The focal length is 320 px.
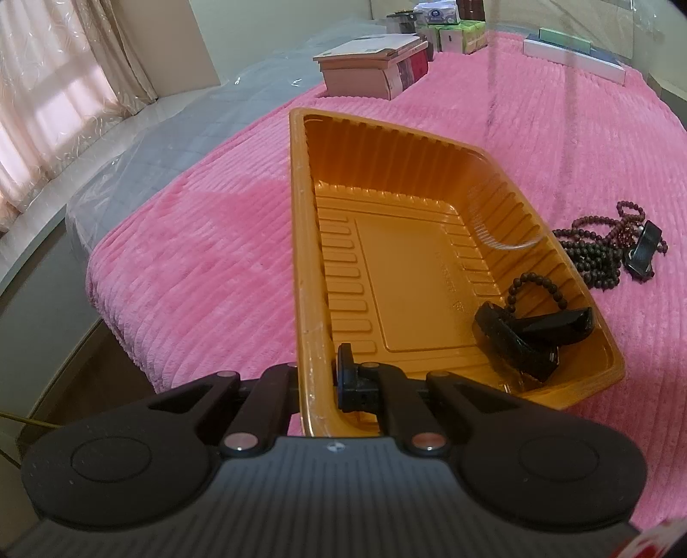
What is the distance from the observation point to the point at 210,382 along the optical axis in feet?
0.28

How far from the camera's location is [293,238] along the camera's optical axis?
0.480 feet

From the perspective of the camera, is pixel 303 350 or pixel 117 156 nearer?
pixel 303 350

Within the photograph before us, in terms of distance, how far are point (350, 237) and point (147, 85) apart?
5.667 feet

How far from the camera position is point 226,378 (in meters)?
0.09

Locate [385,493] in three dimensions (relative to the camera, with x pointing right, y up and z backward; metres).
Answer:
(0.009, -0.038, -0.046)

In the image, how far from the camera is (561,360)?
17.2 cm

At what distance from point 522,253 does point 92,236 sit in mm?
665

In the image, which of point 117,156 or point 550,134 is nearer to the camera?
point 550,134

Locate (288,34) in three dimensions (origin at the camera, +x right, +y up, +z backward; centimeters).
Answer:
(-22.0, 107.5, -113.9)

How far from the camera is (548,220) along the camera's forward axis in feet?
0.90

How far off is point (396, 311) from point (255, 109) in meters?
0.65

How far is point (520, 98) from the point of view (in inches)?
18.71

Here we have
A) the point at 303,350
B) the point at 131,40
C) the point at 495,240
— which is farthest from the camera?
the point at 131,40

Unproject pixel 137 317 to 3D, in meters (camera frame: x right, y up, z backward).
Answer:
(-0.213, -0.047, -0.294)

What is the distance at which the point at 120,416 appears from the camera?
60mm

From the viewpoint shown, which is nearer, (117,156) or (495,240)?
(495,240)

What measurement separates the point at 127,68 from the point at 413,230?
5.757 feet

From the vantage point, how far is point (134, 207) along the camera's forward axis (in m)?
0.49

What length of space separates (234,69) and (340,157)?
1.12 meters

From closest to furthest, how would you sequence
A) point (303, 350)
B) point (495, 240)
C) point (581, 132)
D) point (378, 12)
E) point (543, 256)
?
point (303, 350), point (543, 256), point (495, 240), point (581, 132), point (378, 12)

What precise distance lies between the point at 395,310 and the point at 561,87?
2.370ft

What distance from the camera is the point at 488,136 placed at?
39.3cm
